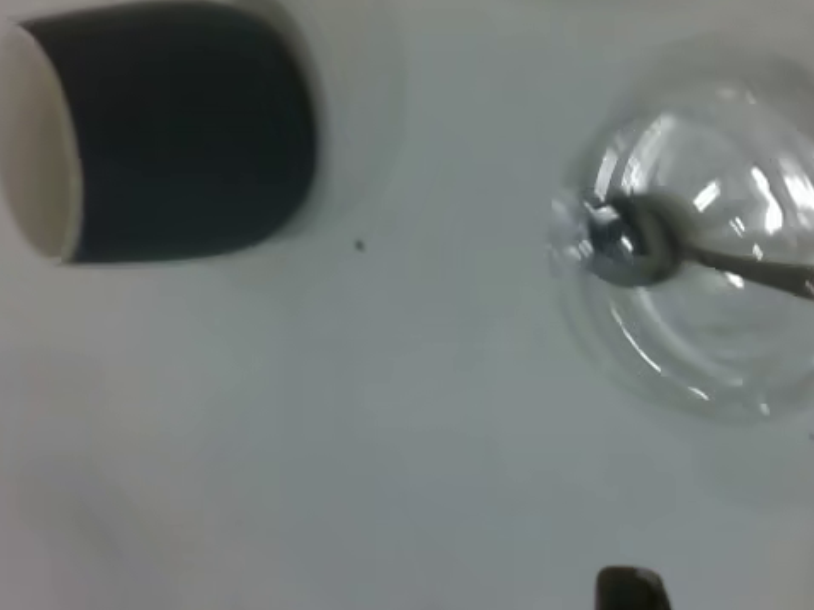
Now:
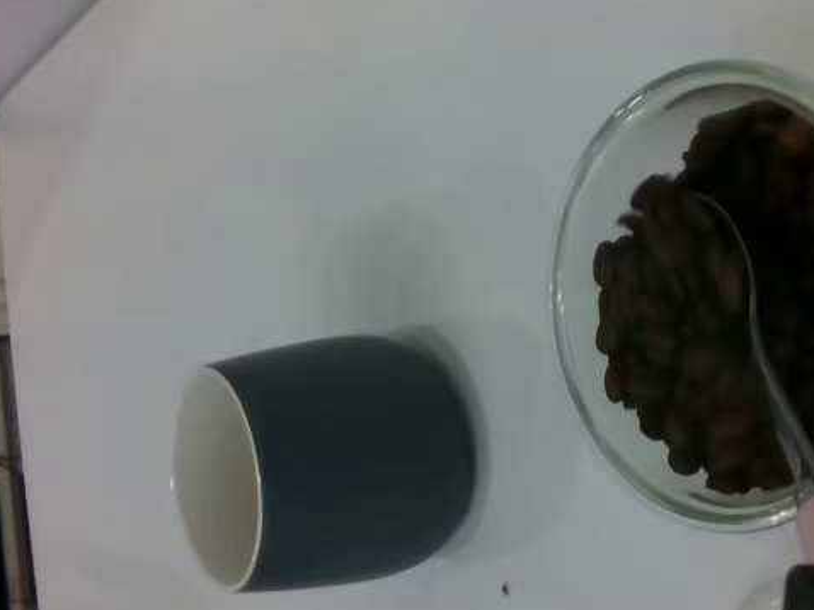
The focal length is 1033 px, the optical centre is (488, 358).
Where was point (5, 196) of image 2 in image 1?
out of view
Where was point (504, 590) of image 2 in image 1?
[359, 246]
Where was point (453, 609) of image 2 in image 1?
[318, 286]
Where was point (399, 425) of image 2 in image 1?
[223, 73]
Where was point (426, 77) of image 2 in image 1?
out of view
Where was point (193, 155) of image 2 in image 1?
out of view
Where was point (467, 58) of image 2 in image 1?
out of view
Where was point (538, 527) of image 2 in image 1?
[383, 167]
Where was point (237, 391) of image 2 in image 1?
[34, 34]
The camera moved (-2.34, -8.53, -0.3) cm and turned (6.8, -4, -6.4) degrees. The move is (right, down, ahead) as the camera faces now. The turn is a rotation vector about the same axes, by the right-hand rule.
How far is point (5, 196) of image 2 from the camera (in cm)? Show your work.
Same point in image 1: out of view, so can't triangulate
Depth by eye ~ 88.7 cm
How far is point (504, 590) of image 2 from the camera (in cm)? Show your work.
Same point in image 1: (359, 246)
Lens distortion: small
Corrected for the turn = (359, 246) rotated by (-6.8, 4, 6.4) degrees = (439, 360)
Parallax in y = 360 - 590 = -230 px
Pixels from centre = 360 - 358 = 2 px
Depth = (focal length * move down - pixels from centre * move ahead) / parallax = (1033 * (-8.53) - 2 * (-0.3)) / (-230) = (-8811.49 - (-0.6)) / (-230) = -8810.89 / (-230) = 38.3 cm
